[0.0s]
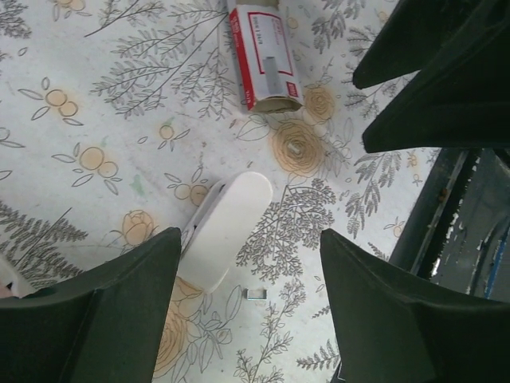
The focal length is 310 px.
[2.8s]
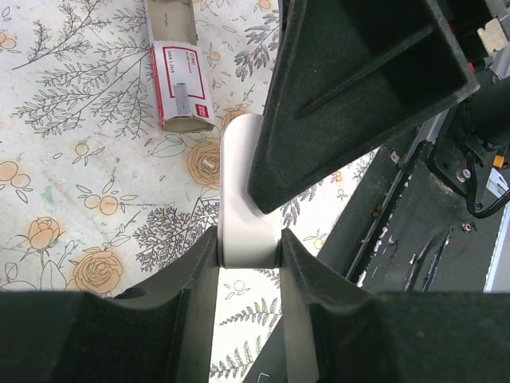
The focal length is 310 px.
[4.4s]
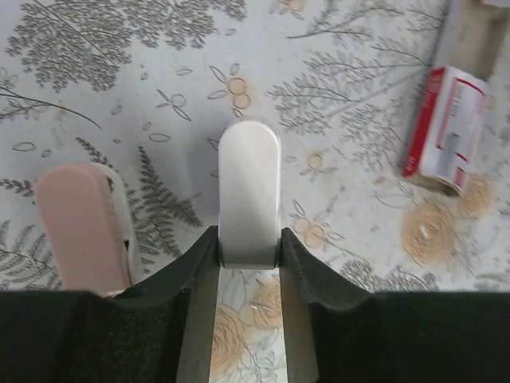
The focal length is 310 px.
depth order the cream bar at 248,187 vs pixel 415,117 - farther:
Pixel 415,117.
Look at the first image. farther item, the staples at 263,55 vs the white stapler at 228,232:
The staples.
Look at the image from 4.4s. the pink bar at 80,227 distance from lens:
11.1 cm.
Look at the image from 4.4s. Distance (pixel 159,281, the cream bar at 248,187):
4.7 cm.
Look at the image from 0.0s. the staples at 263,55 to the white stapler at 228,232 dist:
11.8 cm.
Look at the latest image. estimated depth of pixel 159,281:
7.8 cm.
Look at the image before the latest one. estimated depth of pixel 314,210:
25.5 cm.
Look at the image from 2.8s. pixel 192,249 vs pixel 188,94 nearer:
Pixel 192,249.
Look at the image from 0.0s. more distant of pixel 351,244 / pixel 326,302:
Pixel 326,302.
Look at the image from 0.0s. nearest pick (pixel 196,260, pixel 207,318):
Pixel 196,260.
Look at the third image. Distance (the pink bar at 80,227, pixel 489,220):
23.8 cm.
